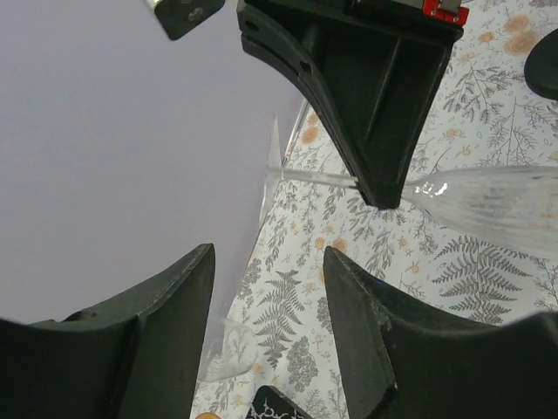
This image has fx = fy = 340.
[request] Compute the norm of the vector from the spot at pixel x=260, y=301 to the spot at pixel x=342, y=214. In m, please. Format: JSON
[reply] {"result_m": 0.206}
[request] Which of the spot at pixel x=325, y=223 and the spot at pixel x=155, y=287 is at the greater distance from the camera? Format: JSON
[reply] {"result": "spot at pixel x=325, y=223"}
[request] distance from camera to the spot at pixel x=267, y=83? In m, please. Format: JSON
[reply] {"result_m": 0.670}
